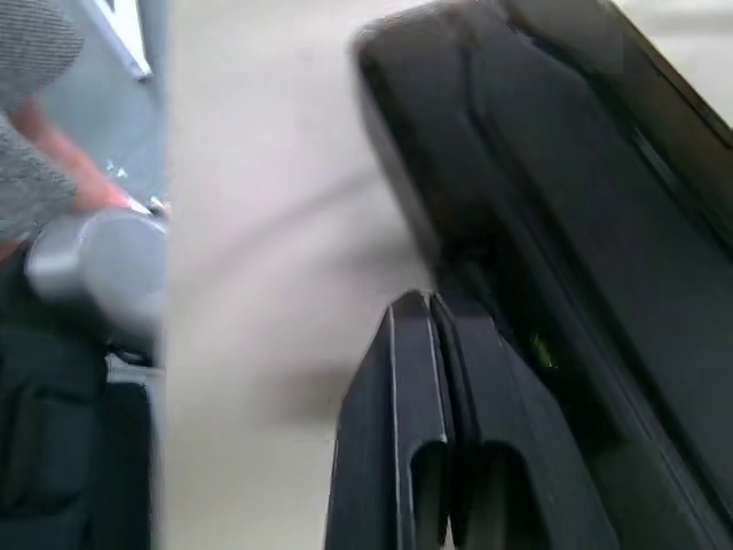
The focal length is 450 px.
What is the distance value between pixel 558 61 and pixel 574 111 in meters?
0.017

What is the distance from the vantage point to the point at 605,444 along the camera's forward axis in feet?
0.250

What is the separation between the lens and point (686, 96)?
0.104m

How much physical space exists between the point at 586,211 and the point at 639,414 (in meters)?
0.042

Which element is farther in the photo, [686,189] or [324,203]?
[324,203]

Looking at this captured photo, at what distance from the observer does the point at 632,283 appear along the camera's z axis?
0.286ft

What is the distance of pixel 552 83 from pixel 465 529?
101 mm

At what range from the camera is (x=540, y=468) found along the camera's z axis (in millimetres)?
55

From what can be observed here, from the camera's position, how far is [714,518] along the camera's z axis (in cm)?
7.0

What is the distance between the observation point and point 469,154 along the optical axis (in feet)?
0.348

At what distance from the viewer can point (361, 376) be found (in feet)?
0.228

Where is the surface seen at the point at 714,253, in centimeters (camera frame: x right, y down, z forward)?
(7.0, -0.4, 8.8)

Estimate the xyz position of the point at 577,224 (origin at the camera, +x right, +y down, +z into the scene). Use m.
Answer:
(0.045, -0.010, 0.094)

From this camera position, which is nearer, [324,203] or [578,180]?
[578,180]

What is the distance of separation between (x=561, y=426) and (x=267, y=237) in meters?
0.100

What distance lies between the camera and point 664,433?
0.075 meters

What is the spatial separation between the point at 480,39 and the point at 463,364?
0.313 feet

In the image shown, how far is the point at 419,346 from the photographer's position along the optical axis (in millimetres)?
70

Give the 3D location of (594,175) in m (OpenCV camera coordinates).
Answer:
(0.051, -0.022, 0.098)

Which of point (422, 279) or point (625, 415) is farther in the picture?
point (422, 279)

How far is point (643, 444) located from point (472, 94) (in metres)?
0.085
